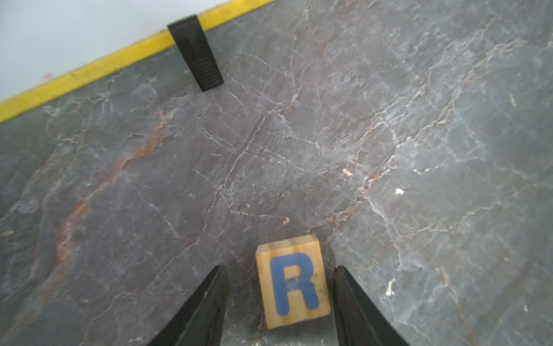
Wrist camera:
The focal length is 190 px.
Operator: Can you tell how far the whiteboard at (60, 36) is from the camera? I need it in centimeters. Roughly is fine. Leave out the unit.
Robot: 7
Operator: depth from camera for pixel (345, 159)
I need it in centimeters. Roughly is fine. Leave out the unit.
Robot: 11
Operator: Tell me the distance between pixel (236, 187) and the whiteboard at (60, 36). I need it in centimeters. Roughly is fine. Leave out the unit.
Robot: 9
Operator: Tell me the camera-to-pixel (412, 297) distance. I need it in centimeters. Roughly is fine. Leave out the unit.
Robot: 10
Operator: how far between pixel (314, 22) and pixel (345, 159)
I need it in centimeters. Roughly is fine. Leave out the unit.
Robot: 8
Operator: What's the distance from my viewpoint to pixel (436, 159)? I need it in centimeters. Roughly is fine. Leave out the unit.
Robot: 11
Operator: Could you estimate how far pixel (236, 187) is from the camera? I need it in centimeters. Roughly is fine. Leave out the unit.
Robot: 10
